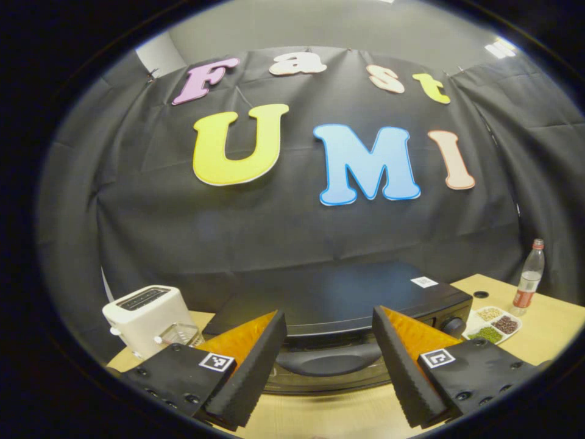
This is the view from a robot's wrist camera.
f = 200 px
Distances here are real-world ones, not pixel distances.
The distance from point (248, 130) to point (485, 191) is 102.6 centimeters.
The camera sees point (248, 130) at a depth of 60.9 centimeters.
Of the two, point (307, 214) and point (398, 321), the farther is point (307, 214).
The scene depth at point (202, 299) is 58.2 centimeters.
